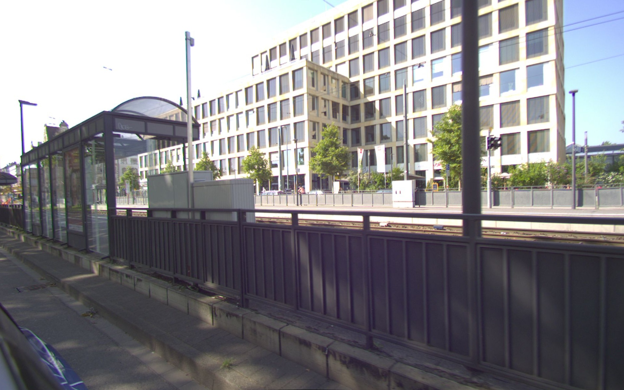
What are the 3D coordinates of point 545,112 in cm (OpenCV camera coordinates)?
(2718, -897, 3694)

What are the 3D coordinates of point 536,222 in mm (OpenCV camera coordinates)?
(7370, 885, 10405)

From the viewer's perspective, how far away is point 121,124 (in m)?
5.81

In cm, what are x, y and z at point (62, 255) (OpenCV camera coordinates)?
(-541, 133, 716)

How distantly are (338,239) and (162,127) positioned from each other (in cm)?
411

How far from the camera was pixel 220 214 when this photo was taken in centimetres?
355

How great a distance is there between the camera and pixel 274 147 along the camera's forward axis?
167 ft

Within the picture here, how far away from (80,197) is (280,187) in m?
43.1

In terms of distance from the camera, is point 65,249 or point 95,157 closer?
point 95,157

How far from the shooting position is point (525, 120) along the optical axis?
38.0 m

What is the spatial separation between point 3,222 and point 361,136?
4532 cm

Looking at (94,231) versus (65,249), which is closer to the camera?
(94,231)

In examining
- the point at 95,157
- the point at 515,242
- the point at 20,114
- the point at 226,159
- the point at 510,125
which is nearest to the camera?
the point at 95,157

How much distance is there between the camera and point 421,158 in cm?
4670

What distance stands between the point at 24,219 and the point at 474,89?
14.1 meters

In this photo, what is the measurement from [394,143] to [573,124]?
3619 centimetres

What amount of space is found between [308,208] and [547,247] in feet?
22.4

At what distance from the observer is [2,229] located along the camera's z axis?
1341 cm

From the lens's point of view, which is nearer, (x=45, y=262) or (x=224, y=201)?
(x=224, y=201)

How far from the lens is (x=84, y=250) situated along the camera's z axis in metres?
6.88

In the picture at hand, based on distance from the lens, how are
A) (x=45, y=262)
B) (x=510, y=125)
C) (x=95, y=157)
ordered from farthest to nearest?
1. (x=510, y=125)
2. (x=45, y=262)
3. (x=95, y=157)

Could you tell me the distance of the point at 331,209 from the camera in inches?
96.1

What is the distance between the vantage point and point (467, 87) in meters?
1.97
